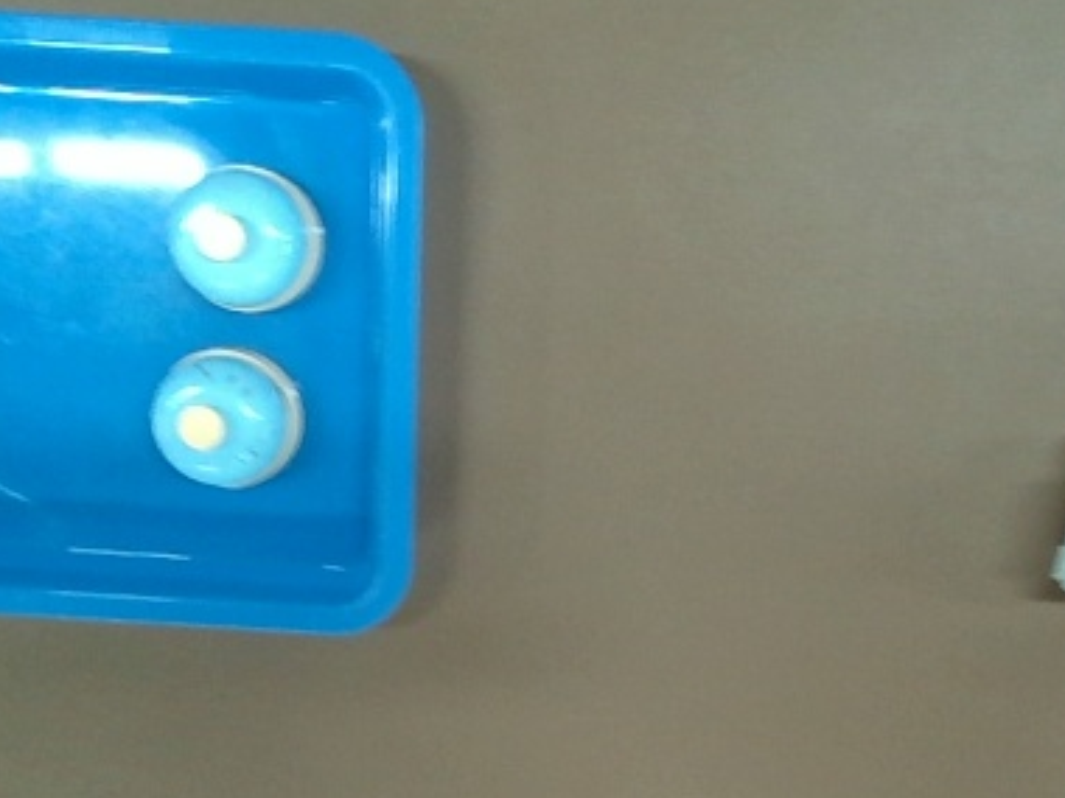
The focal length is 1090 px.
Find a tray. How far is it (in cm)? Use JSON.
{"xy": [57, 544], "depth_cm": 52.2}
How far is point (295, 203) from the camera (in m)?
0.47
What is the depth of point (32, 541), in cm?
52.2
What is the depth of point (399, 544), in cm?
49.2
